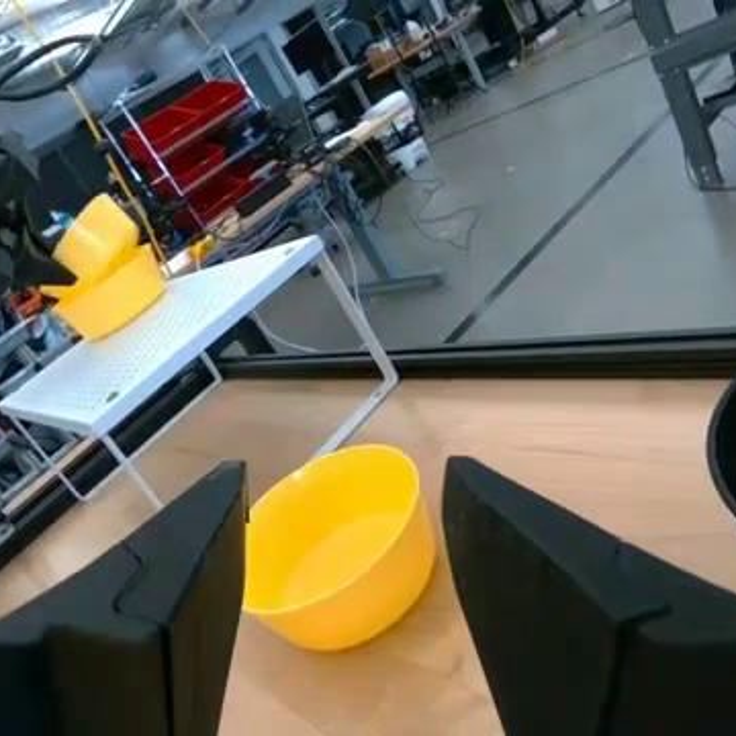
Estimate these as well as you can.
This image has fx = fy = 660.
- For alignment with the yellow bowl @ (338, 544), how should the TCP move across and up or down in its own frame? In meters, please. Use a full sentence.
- The in-plane displacement from the gripper axis to the yellow bowl @ (338, 544) amounts to 0.026 m to the right and 0.174 m down.
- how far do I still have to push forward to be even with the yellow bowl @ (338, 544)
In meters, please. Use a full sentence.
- Along the gripper's pointing direction, the yellow bowl @ (338, 544) lies ahead of the fingertips by 0.231 m.
